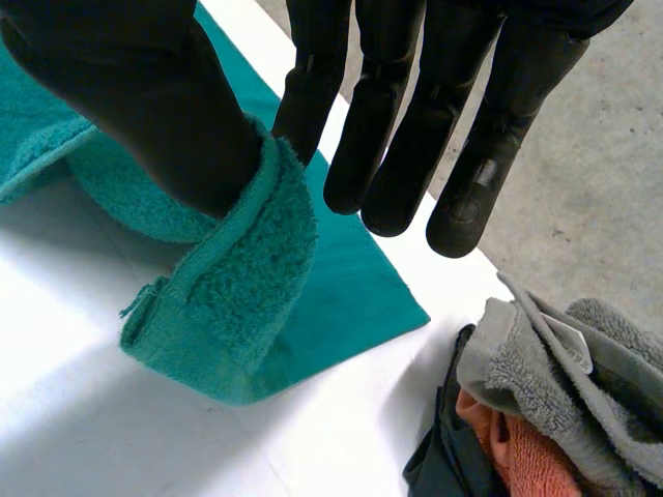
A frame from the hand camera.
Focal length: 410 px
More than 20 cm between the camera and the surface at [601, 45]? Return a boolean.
true
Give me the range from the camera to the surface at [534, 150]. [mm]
603 mm
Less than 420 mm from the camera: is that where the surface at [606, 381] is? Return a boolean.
true
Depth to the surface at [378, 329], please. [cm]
36.3 cm
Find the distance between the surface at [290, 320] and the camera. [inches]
12.1 in
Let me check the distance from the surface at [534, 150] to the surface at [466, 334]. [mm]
336 mm
